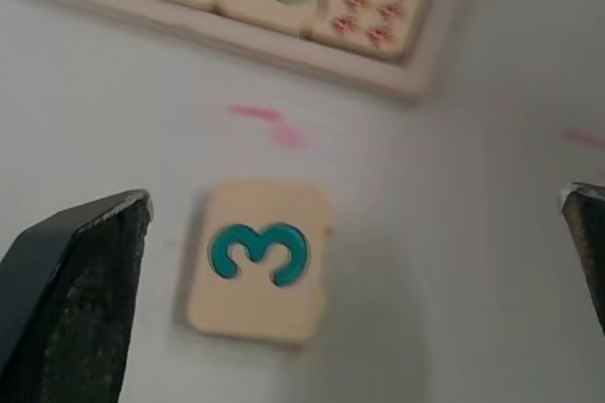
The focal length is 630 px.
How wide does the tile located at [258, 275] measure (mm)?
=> 28 mm
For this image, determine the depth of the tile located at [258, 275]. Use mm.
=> 136 mm
